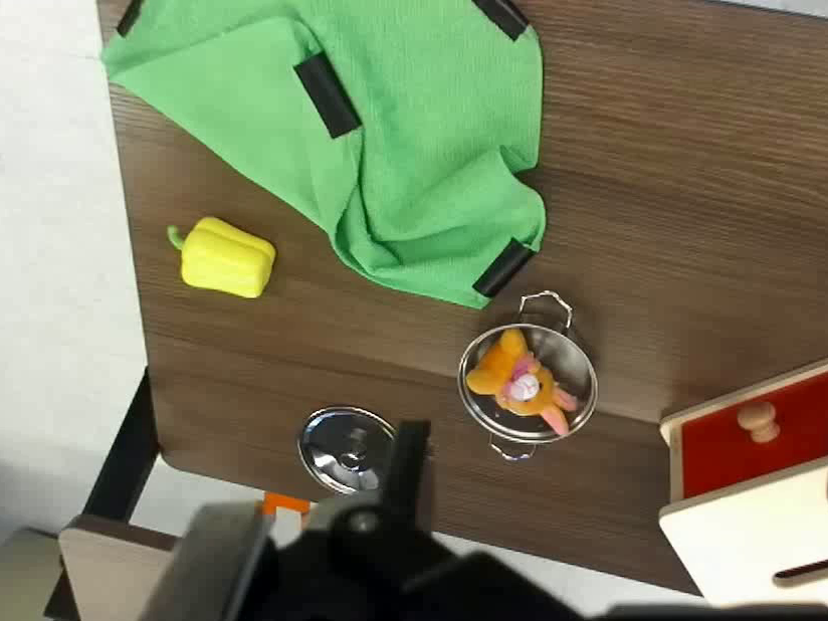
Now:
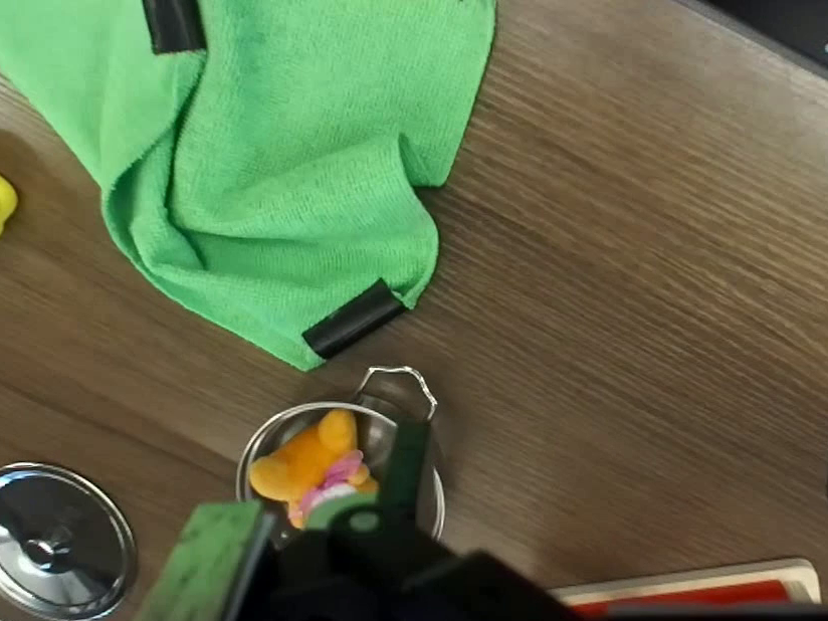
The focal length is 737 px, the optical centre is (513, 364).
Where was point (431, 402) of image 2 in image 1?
[567, 308]
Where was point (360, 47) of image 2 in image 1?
[457, 91]
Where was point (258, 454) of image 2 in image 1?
[468, 370]
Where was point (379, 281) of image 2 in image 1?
[512, 240]
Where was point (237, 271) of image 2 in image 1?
[421, 258]
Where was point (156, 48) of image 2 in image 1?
[332, 134]
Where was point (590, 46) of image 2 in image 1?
[609, 42]
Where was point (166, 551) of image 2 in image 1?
[426, 443]
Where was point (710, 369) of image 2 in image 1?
[755, 235]
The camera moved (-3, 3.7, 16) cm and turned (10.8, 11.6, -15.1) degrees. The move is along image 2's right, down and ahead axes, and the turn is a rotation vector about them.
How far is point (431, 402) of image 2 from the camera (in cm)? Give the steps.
Same point in image 1: (567, 308)
Lens distortion: small
Without the rotation = (567, 308) rotated by (-10.8, -11.6, 15.1) degrees = (413, 443)
Disparity in y = 443 - 402 = 41 px
Pixels from centre = 443 - 364 = 79 px
Depth = (focal length * move down - pixels from centre * move ahead) / disparity = (737 * 3.7 - 79 * 16) / 41 = (2726.9 - 1264) / 41 = 1462.9 / 41 = 35.7 cm
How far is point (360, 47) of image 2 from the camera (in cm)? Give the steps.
Same point in image 1: (457, 91)
Lens distortion: small
Without the rotation = (457, 91) rotated by (-10.8, -11.6, 15.1) degrees = (365, 210)
Disparity in y = 210 - 47 = 163 px
Pixels from centre = 210 - 364 = -154 px
Depth = (focal length * move down - pixels from centre * move ahead) / disparity = (737 * 3.7 - (-154) * 16) / 163 = (2726.9 - (-2464)) / 163 = 5190.9 / 163 = 31.8 cm
